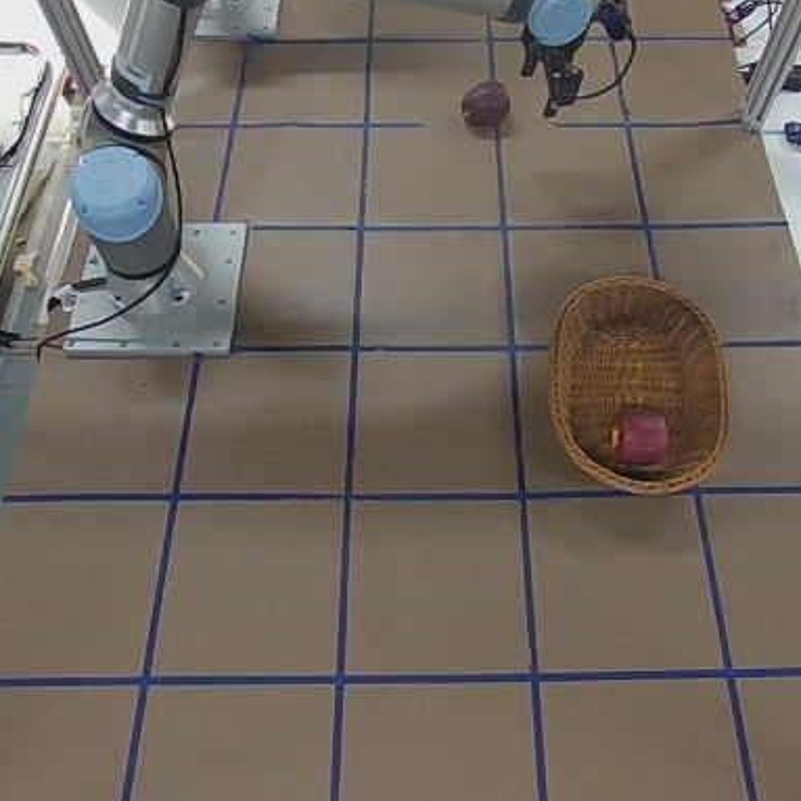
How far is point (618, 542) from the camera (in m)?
1.027
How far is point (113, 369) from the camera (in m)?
1.158
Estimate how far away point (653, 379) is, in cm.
112.9
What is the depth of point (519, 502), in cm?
105.6
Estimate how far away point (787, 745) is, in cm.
90.3
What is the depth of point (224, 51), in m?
1.519
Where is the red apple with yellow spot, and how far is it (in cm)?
(638, 440), 100.8 cm
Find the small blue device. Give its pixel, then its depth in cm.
(795, 132), 148.7 cm
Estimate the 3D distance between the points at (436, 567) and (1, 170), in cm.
198.2
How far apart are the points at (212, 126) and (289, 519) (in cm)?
78.2
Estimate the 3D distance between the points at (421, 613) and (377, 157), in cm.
80.9
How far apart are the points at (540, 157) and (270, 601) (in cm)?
87.8
